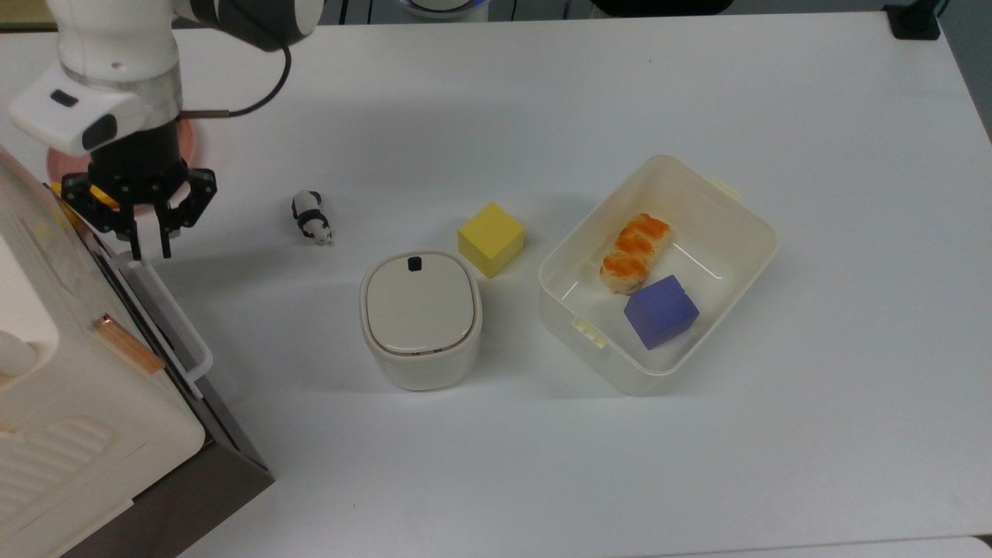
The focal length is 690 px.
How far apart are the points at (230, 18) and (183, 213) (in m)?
0.222
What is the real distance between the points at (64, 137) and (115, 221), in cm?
16.9
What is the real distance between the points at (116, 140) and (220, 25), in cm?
12.9
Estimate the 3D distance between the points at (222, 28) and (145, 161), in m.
0.133
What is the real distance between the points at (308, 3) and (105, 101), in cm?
17.5
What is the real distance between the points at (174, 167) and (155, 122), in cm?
7.8
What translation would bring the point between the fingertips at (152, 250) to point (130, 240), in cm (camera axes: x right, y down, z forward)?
-0.6, -0.9, -3.2
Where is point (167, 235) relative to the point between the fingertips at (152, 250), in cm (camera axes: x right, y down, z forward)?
2.7, -1.5, -2.2
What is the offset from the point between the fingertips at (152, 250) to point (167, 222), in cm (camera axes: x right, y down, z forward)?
3.3, -2.7, -3.6
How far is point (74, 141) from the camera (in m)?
0.518
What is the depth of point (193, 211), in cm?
68.6
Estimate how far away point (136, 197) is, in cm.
65.2
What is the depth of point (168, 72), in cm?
55.5
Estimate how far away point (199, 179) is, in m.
0.669
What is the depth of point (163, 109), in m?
0.571
